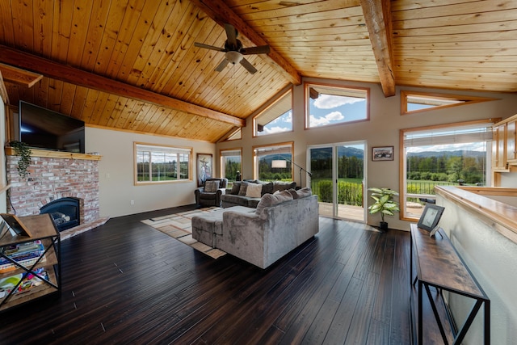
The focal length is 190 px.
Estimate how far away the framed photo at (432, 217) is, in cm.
190.7
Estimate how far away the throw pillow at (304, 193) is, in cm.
324.2
